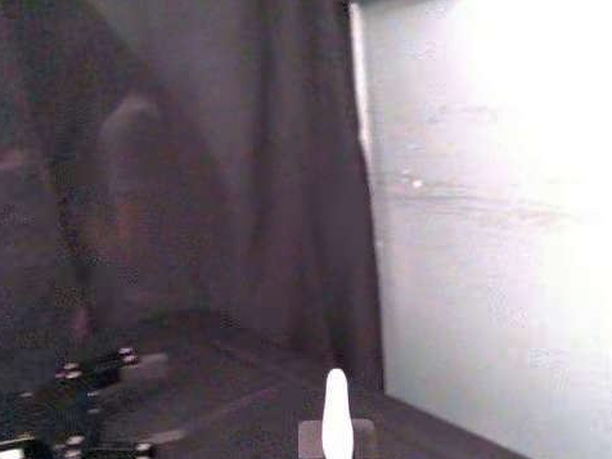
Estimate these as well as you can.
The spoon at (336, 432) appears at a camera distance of fourteen centimetres.
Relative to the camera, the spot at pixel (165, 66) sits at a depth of seventy-eight centimetres.
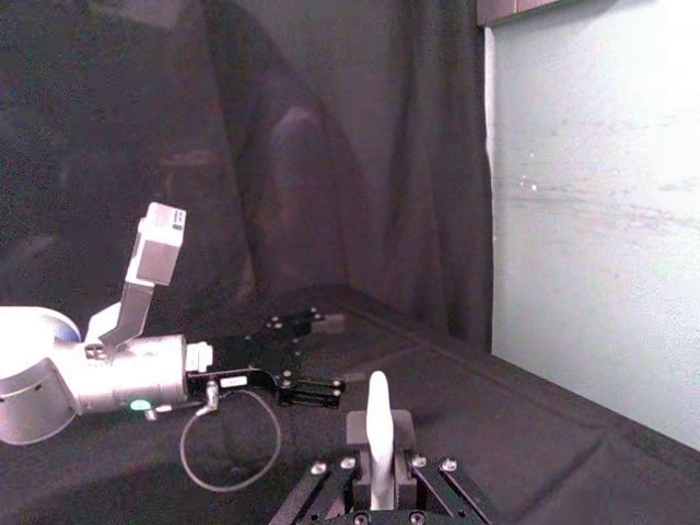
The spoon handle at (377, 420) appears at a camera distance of fourteen centimetres.
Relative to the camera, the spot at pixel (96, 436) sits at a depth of forty-nine centimetres.
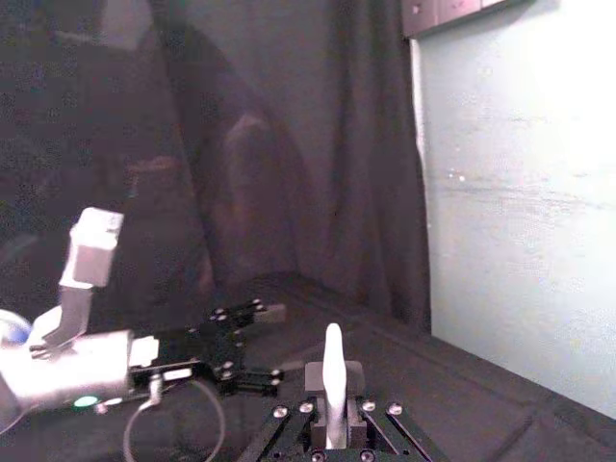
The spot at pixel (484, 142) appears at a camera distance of seventy-four centimetres.
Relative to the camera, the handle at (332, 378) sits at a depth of fourteen centimetres.
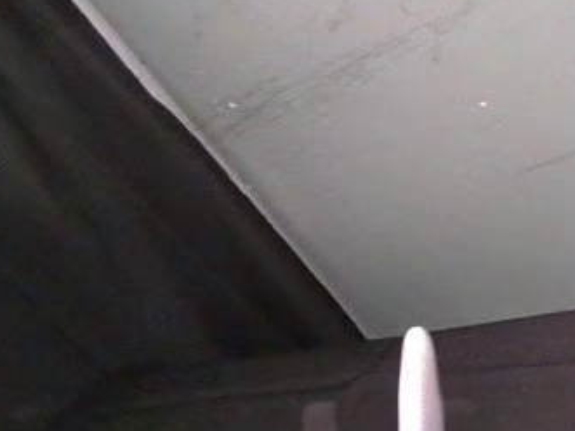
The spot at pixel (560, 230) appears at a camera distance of seventy-seven centimetres.
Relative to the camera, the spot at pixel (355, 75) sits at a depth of seventy-eight centimetres.
